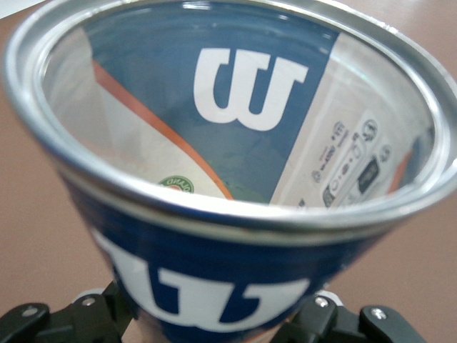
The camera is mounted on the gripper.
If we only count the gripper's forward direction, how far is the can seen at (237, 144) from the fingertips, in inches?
Approx. 1.0in.
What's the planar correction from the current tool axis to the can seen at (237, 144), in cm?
Right 1.5cm; up 8.0cm.
